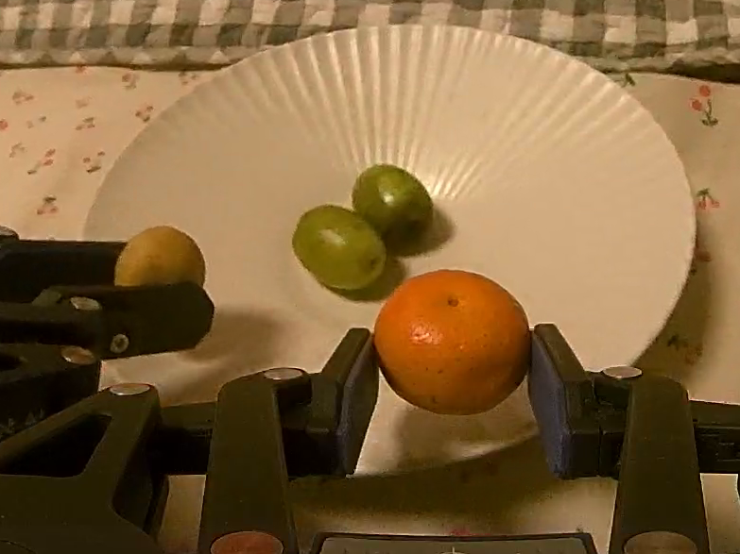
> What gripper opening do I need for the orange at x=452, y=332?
29 millimetres
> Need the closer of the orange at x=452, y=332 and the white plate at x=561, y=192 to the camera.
the orange
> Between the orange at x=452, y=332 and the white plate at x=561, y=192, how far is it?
138 millimetres
